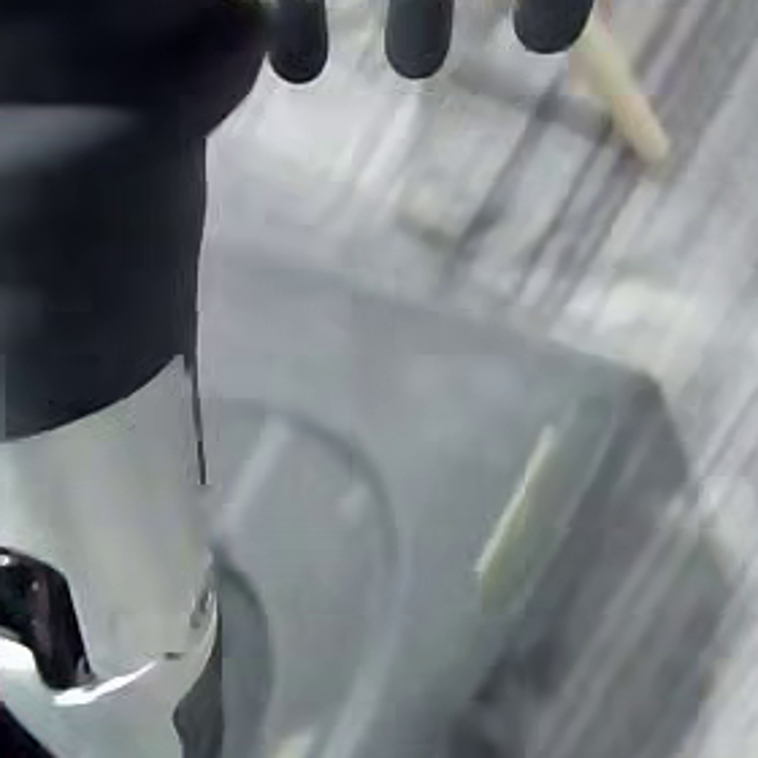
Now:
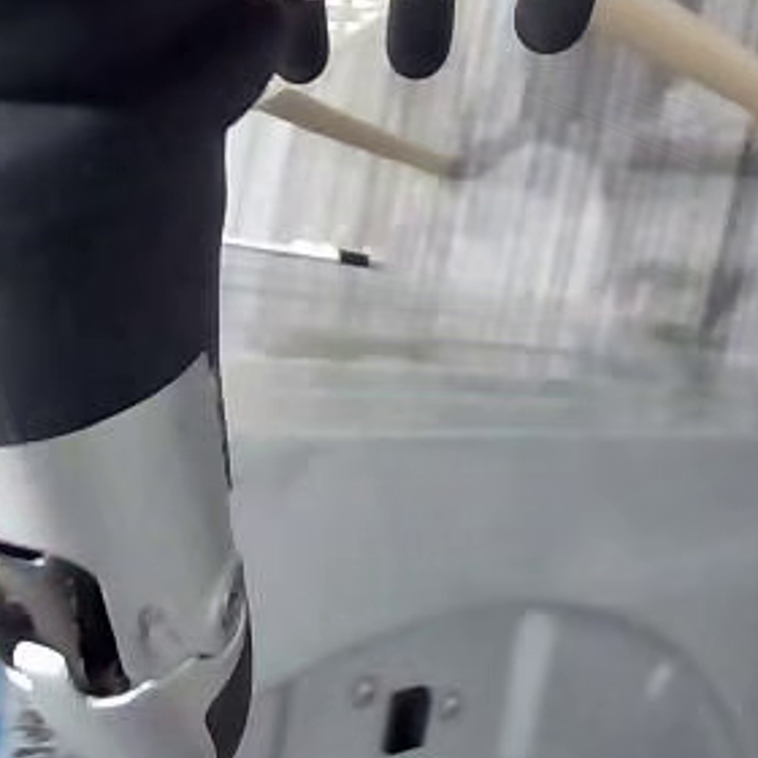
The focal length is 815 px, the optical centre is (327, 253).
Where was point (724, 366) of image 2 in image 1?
[468, 277]
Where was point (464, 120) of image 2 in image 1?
out of view
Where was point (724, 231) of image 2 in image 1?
[507, 160]
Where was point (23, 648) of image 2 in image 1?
on the gripper
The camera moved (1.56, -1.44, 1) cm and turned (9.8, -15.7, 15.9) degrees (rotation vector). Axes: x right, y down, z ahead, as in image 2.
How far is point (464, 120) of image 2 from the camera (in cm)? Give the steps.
In image 1: out of view, so can't triangulate
Estimated depth ~ 85.1 cm
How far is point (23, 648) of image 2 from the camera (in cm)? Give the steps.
In image 1: it moves with the camera, so can't triangulate
Estimated depth ~ 6.2 cm
